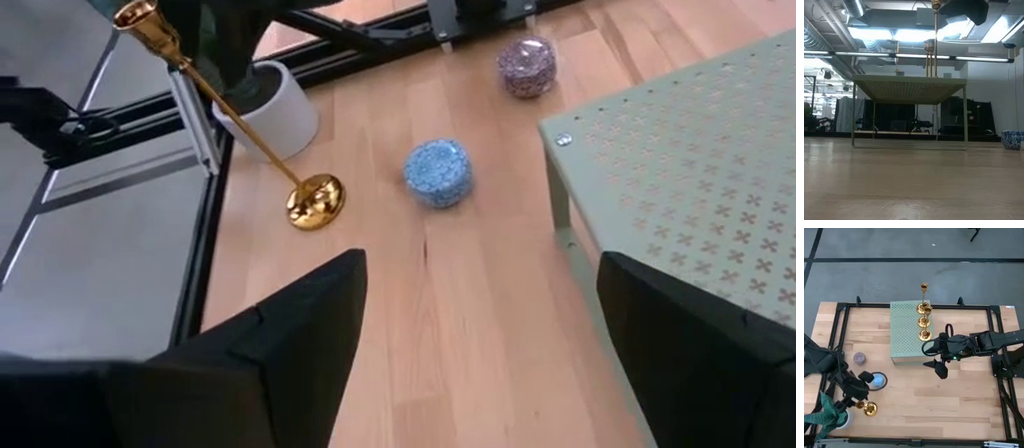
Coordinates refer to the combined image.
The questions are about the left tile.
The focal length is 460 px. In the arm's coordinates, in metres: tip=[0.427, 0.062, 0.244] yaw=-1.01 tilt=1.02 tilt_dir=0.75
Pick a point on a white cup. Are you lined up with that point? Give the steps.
White cup: pixel (276, 106)
Where the gripper would land if lowered straight down: (566, 435)
Gap right in the image ≈ -0.255 m
Gap up in the image ≈ 0.311 m
Image right, in the arm's axes = (cos(yaw), sin(yaw)) = (cos(-1.01), sin(-1.01)) = (0.532, -0.847)
Image up, in the arm's axes = (-sin(yaw), cos(yaw)) = (0.847, 0.532)
Move = gap right × image right + gap up × image up = -0.255 × (0.532, -0.847) + 0.311 × (0.847, 0.532) = (0.128, 0.381) m
New position = tip + move = (0.427, 0.062) + (0.128, 0.381) = (0.555, 0.443) m
Length of the move = √(0.128² + 0.381²) = 0.402 m
Lined up (within 0.02 m)? 0.402 ≥ 0.02, so no
